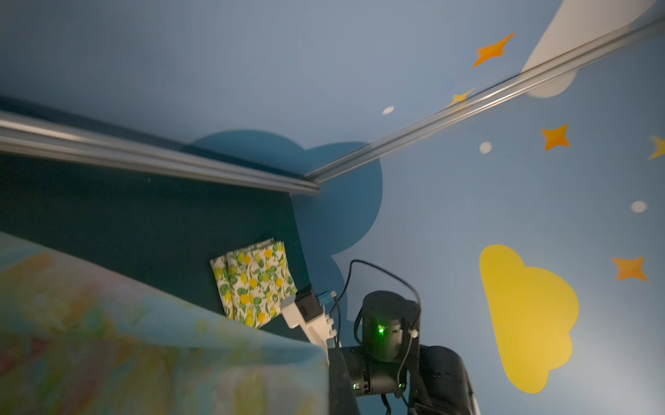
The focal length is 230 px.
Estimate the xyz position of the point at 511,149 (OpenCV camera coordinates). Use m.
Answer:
(0.451, -0.170, 0.573)

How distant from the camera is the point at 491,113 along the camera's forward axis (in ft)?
1.93

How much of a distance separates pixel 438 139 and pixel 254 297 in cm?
61.8

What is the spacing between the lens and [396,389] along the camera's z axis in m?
0.28

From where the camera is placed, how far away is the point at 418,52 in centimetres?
35.2

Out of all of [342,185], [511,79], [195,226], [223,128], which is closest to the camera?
[223,128]

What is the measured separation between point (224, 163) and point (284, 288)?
333 mm

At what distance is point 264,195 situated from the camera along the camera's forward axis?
2.250ft

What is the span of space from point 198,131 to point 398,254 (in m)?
0.58

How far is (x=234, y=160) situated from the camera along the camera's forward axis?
0.52 meters

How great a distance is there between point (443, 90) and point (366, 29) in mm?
290

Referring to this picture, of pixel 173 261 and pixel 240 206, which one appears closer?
pixel 173 261

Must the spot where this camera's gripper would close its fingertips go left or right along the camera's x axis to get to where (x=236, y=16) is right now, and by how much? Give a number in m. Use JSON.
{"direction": "left", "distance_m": 0.090}

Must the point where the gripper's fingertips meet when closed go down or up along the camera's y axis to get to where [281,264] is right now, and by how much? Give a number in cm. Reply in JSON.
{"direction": "down", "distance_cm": 5.5}

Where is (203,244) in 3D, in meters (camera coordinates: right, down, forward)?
(-0.264, 0.041, 0.486)

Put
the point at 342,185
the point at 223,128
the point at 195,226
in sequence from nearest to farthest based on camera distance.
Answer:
the point at 223,128 < the point at 195,226 < the point at 342,185

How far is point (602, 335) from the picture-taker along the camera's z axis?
50.8 centimetres

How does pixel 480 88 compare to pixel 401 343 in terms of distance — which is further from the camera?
pixel 480 88

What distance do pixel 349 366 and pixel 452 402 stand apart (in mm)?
119

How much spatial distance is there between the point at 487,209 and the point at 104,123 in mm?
771

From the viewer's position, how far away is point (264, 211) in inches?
26.35

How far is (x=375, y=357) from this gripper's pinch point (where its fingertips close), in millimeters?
216

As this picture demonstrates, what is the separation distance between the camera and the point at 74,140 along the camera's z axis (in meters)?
0.29

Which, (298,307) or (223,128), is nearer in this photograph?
(298,307)

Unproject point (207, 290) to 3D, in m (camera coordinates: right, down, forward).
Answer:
(-0.247, 0.127, 0.469)

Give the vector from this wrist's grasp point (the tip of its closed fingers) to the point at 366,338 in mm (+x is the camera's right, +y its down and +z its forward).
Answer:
(47, 79, 188)

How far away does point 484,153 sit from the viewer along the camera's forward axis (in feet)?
1.96
